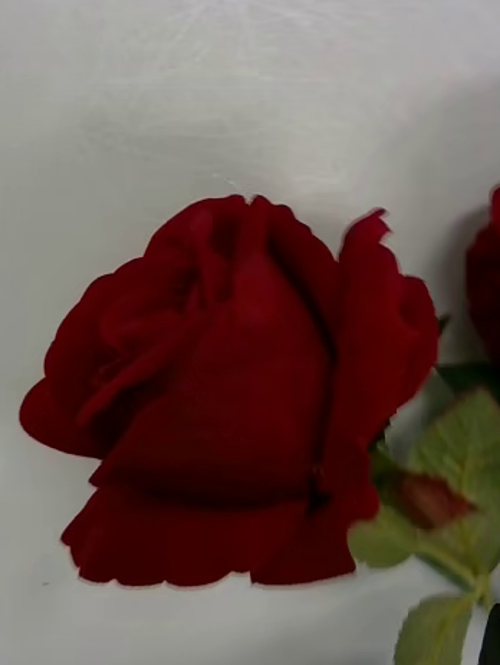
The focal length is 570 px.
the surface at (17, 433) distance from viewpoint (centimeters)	15.6
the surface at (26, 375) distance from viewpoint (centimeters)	15.4
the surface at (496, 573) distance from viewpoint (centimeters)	18.8
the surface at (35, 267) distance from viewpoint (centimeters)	14.9
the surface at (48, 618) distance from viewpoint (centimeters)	16.7
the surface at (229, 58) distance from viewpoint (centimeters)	14.8
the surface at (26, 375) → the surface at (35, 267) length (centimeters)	3.0
